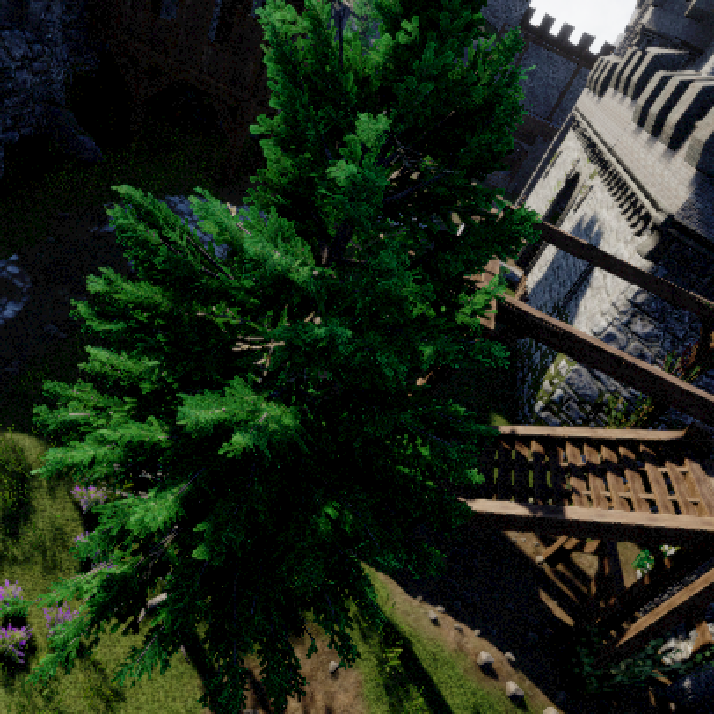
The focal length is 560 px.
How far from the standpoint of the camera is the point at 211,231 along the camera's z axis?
4339 mm

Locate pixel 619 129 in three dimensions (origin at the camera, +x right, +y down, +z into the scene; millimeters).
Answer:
(11986, -10314, 29336)

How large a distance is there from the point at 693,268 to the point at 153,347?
1748 centimetres

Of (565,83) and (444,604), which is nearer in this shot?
(444,604)

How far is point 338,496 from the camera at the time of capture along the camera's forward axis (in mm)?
5688

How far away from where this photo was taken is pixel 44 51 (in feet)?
57.4

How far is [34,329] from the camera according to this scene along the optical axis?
42.8 feet

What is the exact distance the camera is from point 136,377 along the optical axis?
7.26 m

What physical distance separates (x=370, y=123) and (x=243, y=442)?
2305 mm

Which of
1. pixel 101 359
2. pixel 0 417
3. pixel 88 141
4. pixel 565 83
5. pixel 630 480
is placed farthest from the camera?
pixel 565 83

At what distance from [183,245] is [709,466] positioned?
43.6 feet

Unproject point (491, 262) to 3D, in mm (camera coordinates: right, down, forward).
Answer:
(2138, -1466, 9826)

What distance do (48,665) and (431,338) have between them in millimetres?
4973

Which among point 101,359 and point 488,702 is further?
point 488,702

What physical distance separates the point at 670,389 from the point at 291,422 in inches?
248

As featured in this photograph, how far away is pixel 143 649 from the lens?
17.1 feet

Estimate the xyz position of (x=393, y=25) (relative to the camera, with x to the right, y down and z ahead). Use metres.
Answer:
(0.24, -2.54, 4.80)

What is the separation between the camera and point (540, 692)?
1144 cm

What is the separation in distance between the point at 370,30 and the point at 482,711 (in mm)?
53659

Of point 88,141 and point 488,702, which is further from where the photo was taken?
point 88,141

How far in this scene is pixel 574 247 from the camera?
13773 millimetres

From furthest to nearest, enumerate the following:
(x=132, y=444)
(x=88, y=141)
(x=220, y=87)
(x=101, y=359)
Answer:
(x=220, y=87) > (x=88, y=141) > (x=101, y=359) > (x=132, y=444)

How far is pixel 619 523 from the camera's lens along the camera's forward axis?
11373mm
